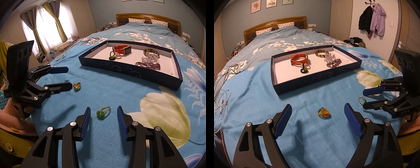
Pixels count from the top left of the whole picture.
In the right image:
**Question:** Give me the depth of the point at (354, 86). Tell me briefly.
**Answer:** I'd estimate 8.0 in.

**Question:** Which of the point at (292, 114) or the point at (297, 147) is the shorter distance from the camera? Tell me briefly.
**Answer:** the point at (297, 147)

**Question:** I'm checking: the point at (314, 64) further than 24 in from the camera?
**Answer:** No

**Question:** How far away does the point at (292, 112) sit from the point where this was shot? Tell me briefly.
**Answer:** It's about 5.7 in away.

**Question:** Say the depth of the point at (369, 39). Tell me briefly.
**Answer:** Looks like 49.6 in.

